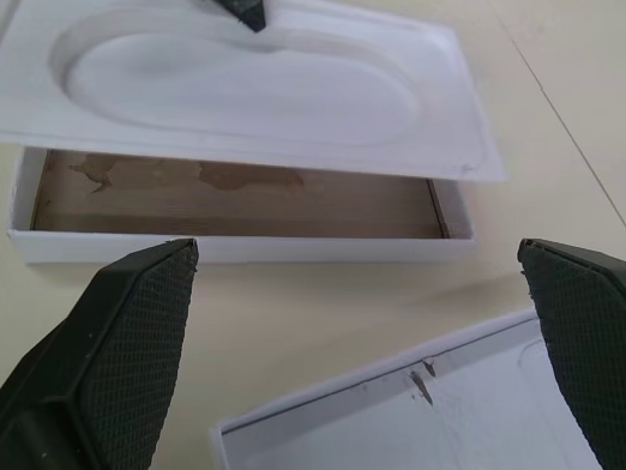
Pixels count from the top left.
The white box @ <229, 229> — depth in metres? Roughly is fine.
0.19 meters
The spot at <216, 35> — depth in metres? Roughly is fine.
0.19 meters
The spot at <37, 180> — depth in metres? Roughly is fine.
0.18 meters
